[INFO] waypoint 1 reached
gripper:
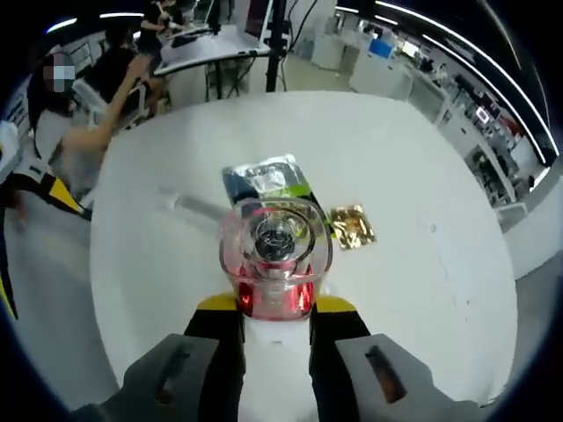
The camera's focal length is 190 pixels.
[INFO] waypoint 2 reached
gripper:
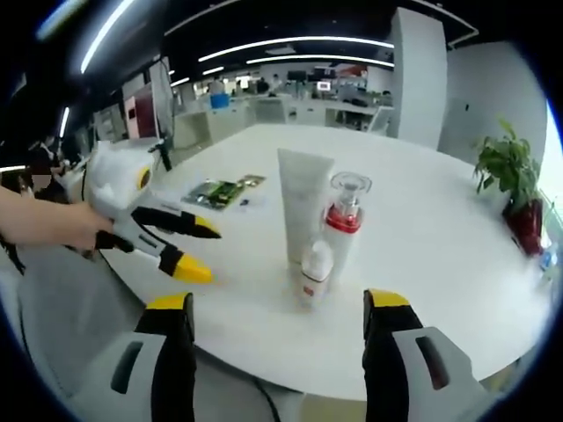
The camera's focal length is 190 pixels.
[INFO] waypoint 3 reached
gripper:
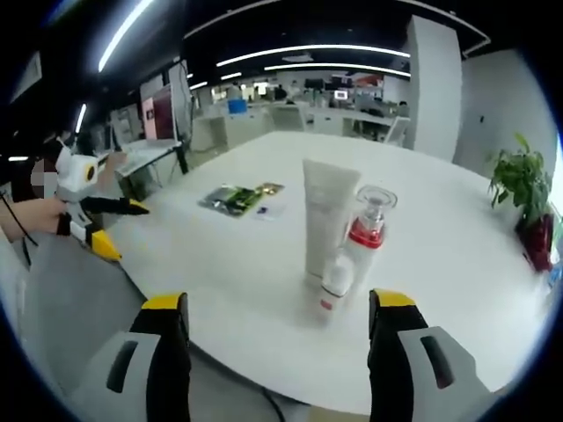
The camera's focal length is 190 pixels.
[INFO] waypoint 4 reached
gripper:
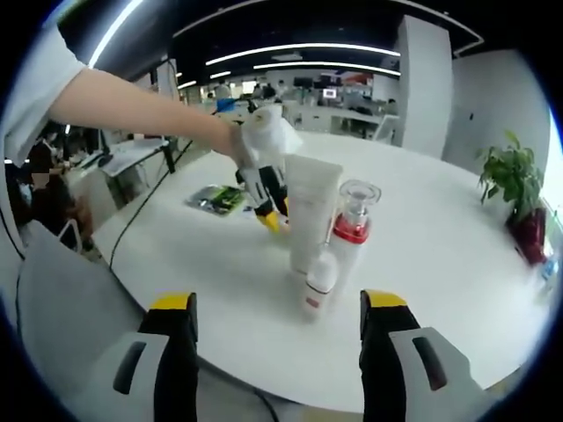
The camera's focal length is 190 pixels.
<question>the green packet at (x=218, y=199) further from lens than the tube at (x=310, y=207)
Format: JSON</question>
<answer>{"estimate": true}</answer>
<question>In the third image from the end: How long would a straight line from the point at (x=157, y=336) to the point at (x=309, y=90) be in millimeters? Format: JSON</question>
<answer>{"estimate_mm": 5147}</answer>
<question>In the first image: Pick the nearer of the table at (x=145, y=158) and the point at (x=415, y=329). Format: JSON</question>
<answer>{"estimate": "point at (x=415, y=329)"}</answer>
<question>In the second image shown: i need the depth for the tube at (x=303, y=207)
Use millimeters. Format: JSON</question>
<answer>{"estimate_mm": 199}</answer>
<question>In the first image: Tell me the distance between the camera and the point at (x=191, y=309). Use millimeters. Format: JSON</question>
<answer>{"estimate_mm": 180}</answer>
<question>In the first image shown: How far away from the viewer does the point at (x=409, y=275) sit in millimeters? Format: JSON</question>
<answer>{"estimate_mm": 226}</answer>
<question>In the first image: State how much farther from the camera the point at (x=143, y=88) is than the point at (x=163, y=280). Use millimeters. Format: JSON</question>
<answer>{"estimate_mm": 637}</answer>
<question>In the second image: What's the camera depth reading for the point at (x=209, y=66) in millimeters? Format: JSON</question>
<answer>{"estimate_mm": 3648}</answer>
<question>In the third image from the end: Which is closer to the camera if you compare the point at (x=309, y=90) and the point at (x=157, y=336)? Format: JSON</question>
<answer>{"estimate": "point at (x=157, y=336)"}</answer>
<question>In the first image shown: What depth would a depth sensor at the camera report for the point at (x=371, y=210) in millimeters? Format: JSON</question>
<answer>{"estimate_mm": 276}</answer>
